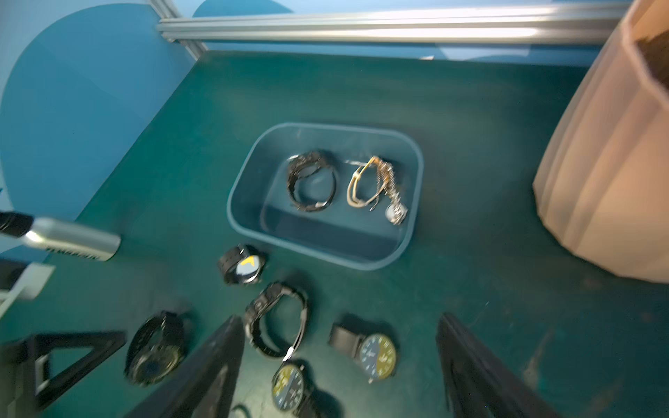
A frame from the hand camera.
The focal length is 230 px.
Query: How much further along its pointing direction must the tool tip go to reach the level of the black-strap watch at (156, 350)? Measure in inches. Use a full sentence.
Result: The axial distance from the jaws to the black-strap watch at (156, 350) is 4.5 in.
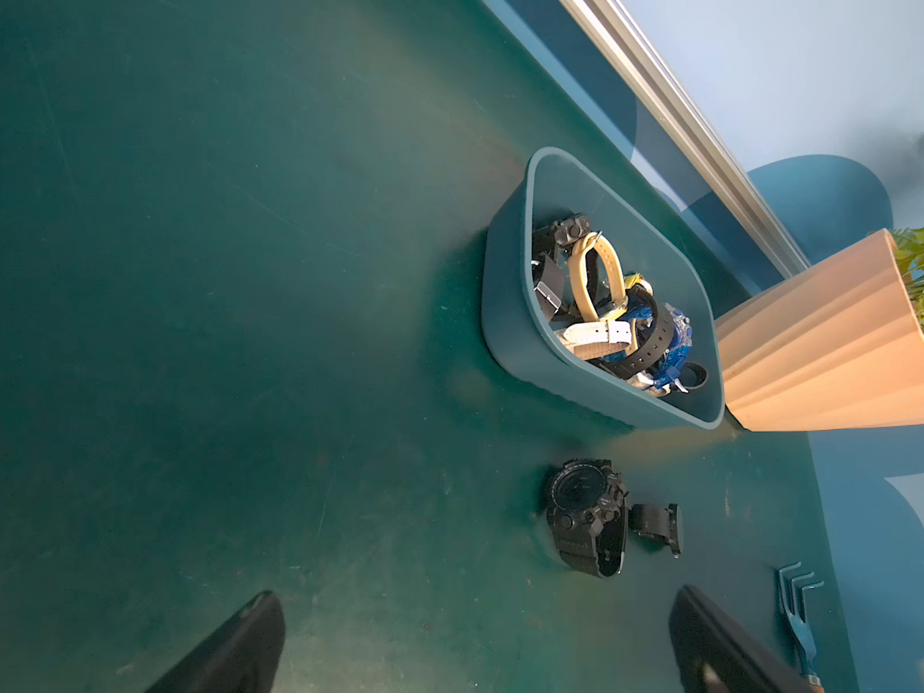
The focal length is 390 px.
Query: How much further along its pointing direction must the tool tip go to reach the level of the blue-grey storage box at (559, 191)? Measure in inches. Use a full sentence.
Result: The axial distance from the jaws to the blue-grey storage box at (559, 191) is 10.3 in.
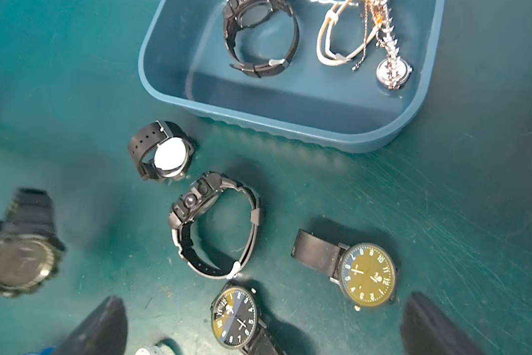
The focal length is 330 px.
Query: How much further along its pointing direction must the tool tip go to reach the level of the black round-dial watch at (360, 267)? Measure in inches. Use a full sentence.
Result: The axial distance from the jaws to the black round-dial watch at (360, 267) is 4.3 in.
